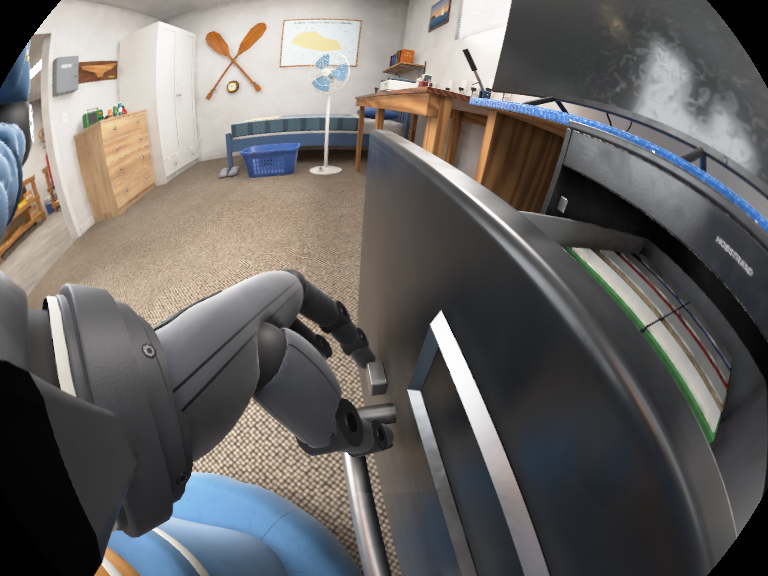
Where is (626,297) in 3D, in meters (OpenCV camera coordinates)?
(0.281, 0.011, 0.210)

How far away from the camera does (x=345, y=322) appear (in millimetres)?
166

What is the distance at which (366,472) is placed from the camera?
0.12 m

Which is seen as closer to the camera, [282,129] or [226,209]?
[226,209]

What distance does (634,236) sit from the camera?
323 millimetres

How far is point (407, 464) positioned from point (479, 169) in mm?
705

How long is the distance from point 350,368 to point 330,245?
0.72 meters

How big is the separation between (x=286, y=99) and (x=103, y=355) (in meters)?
3.92

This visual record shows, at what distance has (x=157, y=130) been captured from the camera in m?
1.70

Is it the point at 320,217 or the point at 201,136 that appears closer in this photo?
the point at 320,217

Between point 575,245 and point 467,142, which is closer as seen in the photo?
point 575,245

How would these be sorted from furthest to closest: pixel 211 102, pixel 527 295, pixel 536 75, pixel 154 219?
pixel 211 102 > pixel 154 219 > pixel 536 75 > pixel 527 295

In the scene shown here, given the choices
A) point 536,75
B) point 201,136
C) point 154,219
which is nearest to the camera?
point 536,75

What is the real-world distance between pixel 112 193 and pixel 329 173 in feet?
7.19

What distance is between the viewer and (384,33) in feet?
7.58

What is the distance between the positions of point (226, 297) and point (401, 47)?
408.3cm

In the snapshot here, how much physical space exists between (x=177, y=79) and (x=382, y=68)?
106.19 inches

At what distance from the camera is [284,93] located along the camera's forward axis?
2.64m

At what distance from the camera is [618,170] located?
16.5 cm

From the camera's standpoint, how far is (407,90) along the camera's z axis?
0.69m

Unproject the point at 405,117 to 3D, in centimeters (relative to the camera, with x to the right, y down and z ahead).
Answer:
(24.1, -191.1, 248.8)

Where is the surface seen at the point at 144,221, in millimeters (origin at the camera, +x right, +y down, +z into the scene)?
(-1897, -527, 1399)

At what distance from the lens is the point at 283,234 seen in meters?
1.33
